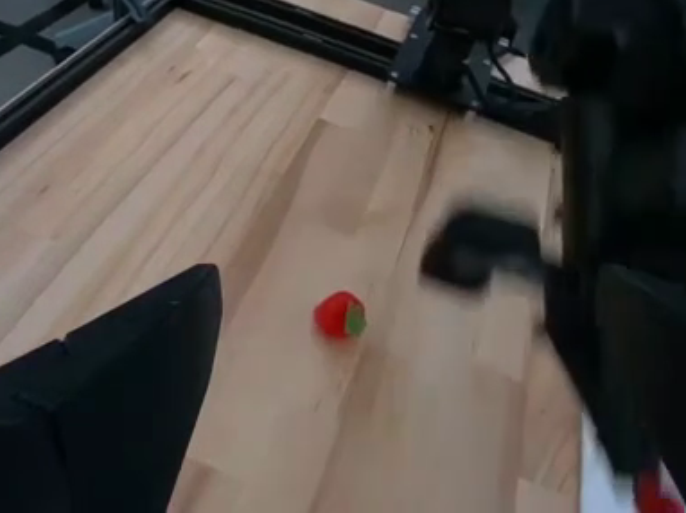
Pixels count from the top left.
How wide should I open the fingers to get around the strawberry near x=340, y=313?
The strawberry near x=340, y=313: about 4.0 centimetres.
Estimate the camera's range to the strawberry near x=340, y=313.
Around 47.3 centimetres.
